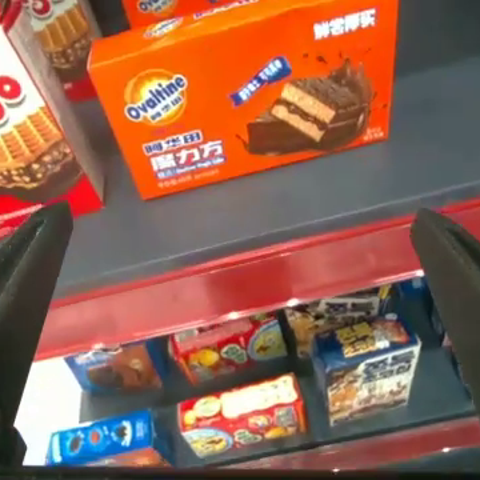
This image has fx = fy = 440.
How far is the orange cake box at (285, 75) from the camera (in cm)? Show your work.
Actual size ≈ 17.1 cm
Opposite edges: (110, 120), (393, 49)
Size in the image = √((393 - 110)² + (120 - 49)²) = 292 px
Distance = focal length · actual size / size in the image = 440 · 17.1 / 292 = 25.8 cm
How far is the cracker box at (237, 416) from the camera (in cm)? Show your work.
Actual size ≈ 15.3 cm
Opposite edges: (180, 431), (302, 401)
Size in the image = √((302 - 180)² + (431 - 401)²) = 126 px
Distance = focal length · actual size / size in the image = 440 · 15.3 / 126 = 53.4 cm
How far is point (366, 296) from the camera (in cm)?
51.0
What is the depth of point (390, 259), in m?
0.260
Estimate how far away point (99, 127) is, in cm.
38.2
